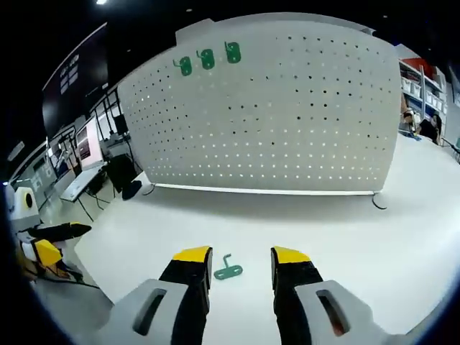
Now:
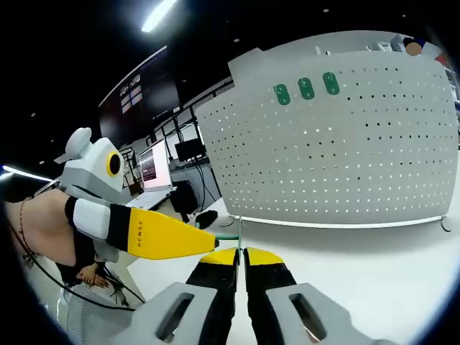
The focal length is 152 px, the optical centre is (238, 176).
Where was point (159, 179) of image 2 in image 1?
[92, 156]
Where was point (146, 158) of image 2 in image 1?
[82, 136]
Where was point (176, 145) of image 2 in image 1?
[115, 118]
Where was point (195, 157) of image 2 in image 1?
hidden
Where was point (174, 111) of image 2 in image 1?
[103, 87]
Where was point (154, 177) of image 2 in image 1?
[89, 154]
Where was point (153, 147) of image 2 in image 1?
[87, 125]
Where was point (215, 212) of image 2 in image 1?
[140, 182]
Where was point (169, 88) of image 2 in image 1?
[101, 63]
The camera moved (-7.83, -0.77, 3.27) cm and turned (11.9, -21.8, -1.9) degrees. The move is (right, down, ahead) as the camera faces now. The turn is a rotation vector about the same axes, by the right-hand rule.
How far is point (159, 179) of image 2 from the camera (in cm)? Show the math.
Match in image 1: (92, 156)
Lens distortion: too large to triangulate
Depth ~ 69.2 cm
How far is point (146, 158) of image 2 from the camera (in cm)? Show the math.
Match in image 1: (82, 136)
Lens distortion: too large to triangulate
Depth ~ 74.0 cm
